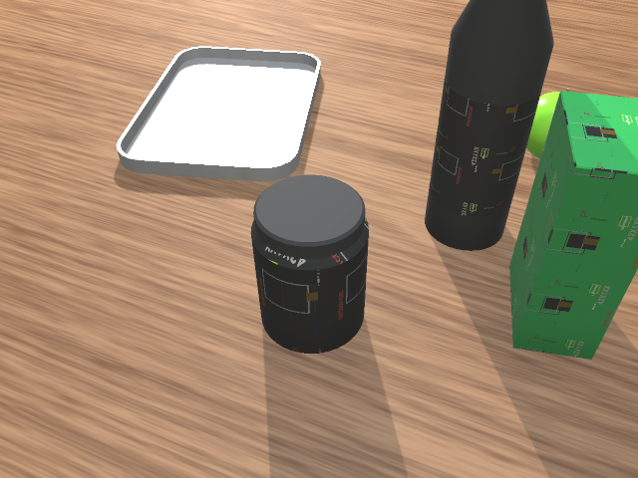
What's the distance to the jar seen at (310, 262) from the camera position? 38.0 cm
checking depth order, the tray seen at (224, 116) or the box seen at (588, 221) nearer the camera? the box
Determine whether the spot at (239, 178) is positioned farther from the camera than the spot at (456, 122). yes
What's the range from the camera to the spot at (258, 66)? 79.4 cm
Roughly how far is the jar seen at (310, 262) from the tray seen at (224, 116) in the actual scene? 37.3 cm
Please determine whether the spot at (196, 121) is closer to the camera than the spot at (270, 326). no
